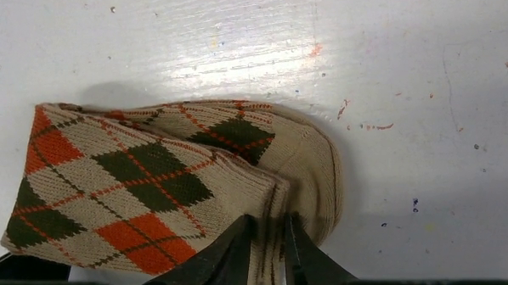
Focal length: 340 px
Q1. Distance from the jaw tips to the tan argyle sock at (129, 189) along the approach axis? Use cm.
A1. It's 1.8 centimetres.

Q2. How far do I shift left or right to line up with the tan argyle sock at (129, 189)? Use cm.
A2. Probably 6.6 centimetres to the left.

